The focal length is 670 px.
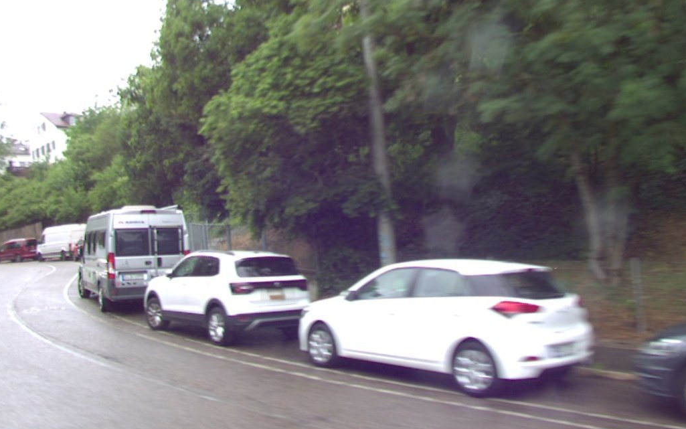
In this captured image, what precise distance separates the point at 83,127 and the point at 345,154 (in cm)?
7020

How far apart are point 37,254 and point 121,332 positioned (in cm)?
4335

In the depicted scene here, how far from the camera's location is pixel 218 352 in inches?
413

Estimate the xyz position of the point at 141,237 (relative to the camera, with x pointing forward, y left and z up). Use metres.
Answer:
(15.93, 4.86, -0.54)

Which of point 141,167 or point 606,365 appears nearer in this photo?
point 606,365

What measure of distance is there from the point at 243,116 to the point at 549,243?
8421 mm

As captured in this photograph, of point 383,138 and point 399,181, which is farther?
point 399,181

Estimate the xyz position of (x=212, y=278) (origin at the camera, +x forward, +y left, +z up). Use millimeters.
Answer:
(11460, 2265, -1077)

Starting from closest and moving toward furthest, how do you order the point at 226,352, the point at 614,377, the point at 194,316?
the point at 614,377, the point at 226,352, the point at 194,316

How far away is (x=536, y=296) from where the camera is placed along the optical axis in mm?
7301

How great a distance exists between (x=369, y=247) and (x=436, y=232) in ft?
12.5

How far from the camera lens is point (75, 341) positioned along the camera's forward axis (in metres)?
11.8

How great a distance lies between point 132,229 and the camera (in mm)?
15792

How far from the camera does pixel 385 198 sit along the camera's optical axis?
525 inches

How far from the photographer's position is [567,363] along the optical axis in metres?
7.11

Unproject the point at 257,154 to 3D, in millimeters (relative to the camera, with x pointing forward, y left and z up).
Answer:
(12818, 1652, 1117)

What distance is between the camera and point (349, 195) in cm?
1366

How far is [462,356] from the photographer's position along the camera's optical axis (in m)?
7.43

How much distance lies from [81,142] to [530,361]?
6337 centimetres

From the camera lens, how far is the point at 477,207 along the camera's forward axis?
2004cm

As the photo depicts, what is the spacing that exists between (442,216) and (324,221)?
5.81 meters

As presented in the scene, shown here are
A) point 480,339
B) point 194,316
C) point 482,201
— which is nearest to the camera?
point 480,339

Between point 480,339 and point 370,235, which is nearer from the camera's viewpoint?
point 480,339
